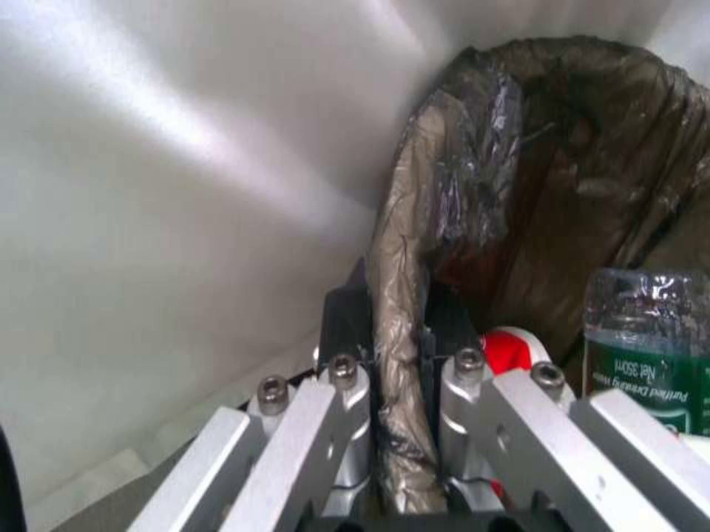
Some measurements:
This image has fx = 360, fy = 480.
(1) How far back from the lens is the point at 447,403? Answer in a sentence.
Solution: The range from the camera to the point at 447,403 is 94 millimeters.
(2) Along the viewing direction, how far away is the liner @ 399,347? Tell me briefly.
Solution: The liner @ 399,347 lies at roughly 103 millimeters from the camera.
(3) which is nearer, the point at 591,217 or the point at 407,403
Answer in a sentence.
Solution: Between the point at 591,217 and the point at 407,403, the one closer to the camera is the point at 407,403.
(4) Is it the point at 675,205 or the point at 288,434 that's farther from the camera? Answer in a sentence.
Solution: As for the point at 675,205 and the point at 288,434, the farther away is the point at 675,205.
(5) How much distance separates the camera from the point at 143,282? Answer in a sentence.
Solution: The distance from the camera to the point at 143,282 is 151 millimeters.
(6) What's the z-distance of the point at 608,57 from the camera? Answer in a sentence.
Solution: The camera sees the point at 608,57 at a depth of 166 millimeters.
